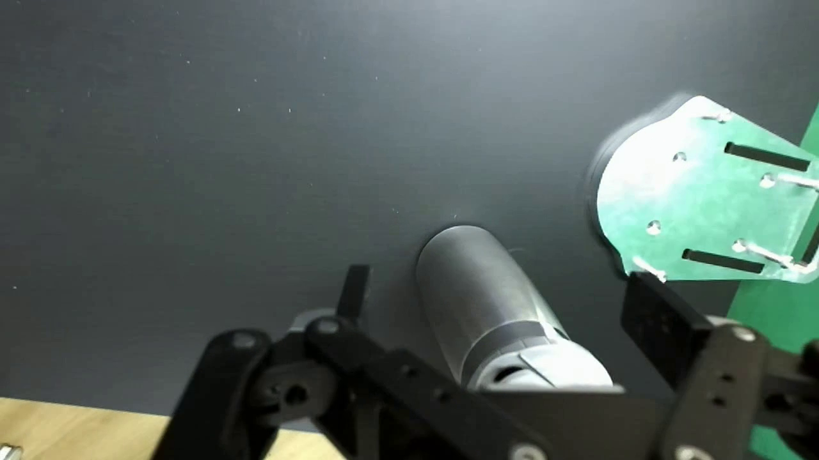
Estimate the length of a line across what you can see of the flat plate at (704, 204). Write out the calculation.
Physical size ~ 19.1 cm
Edge pixels: (703, 280), (705, 97)
Size in pixels = sqrt((705 - 703)**2 + (280 - 97)**2) = 183 px
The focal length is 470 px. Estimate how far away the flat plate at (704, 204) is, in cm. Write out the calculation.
Depth = focal length * physical size / size in pixels = 470 * 19.1 / 183 = 49.1 cm
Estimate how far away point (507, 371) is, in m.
0.256
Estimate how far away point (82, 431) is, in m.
1.348
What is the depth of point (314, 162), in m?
0.446
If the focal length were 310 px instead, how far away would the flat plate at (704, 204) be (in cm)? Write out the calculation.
Depth = focal length * physical size / size in pixels = 310 * 19.1 / 183 = 32.4 cm
